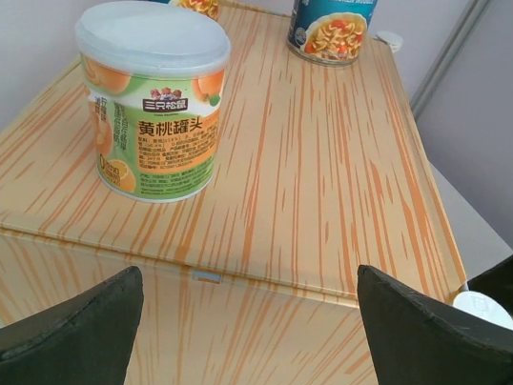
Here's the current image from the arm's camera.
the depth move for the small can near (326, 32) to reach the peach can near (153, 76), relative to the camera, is closer
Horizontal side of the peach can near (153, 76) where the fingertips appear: right
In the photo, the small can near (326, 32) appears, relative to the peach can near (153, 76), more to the right.
